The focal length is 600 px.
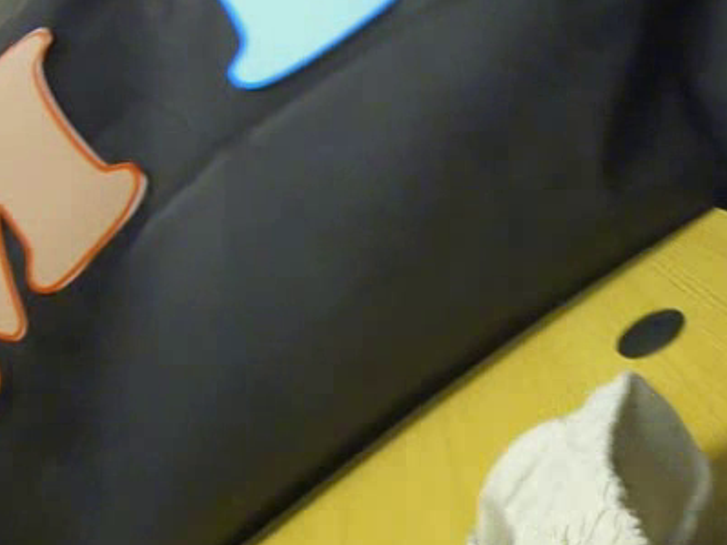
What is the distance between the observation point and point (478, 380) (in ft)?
1.769

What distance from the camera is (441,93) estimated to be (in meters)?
0.476

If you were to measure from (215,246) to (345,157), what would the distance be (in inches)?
5.67

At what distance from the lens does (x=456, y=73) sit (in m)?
0.471

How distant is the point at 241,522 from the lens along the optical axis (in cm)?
63.7

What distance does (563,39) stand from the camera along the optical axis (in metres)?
0.457

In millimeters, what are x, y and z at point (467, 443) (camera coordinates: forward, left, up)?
(456, -81, -157)

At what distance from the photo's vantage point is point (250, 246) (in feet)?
1.728

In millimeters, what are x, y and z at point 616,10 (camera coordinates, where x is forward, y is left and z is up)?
(449, -183, 275)

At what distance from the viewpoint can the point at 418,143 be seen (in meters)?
0.486

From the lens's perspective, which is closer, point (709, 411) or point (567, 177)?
point (709, 411)

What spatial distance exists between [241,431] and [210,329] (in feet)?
0.397

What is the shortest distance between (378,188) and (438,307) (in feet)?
0.437

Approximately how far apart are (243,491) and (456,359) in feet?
0.974

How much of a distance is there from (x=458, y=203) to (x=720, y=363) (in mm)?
271

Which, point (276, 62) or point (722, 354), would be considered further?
point (276, 62)

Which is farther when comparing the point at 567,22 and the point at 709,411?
the point at 567,22

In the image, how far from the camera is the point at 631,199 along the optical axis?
0.493m

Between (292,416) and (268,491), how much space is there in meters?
0.119

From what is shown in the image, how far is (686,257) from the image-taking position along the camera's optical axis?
453 mm

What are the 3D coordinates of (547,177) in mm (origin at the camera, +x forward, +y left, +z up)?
(488, -152, 95)
